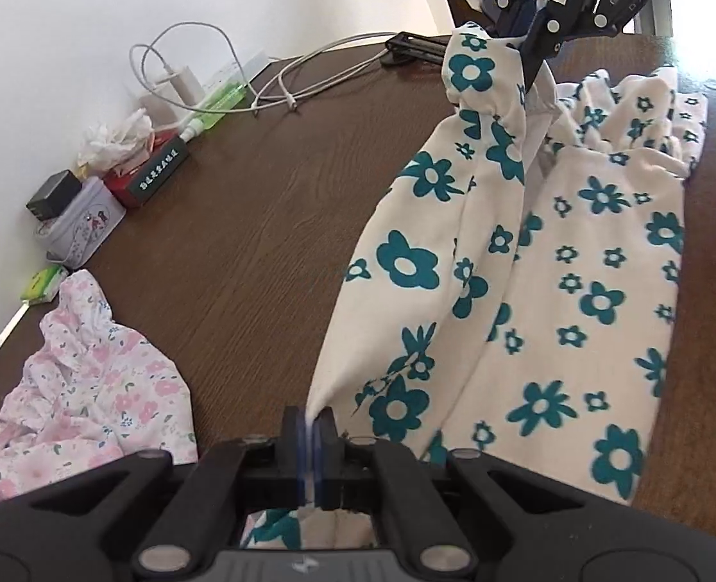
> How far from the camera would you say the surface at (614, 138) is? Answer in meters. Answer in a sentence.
The surface at (614, 138) has a depth from the camera of 0.309 m.
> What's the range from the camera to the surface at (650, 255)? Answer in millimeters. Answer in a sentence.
The depth of the surface at (650, 255) is 246 mm.
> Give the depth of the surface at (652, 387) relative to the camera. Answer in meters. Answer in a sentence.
Seen from the camera, the surface at (652, 387) lies at a depth of 0.197 m.
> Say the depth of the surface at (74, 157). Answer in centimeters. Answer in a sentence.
The camera is separated from the surface at (74, 157) by 54.7 cm.
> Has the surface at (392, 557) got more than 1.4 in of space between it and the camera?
Yes.
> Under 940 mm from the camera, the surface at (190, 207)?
Yes.
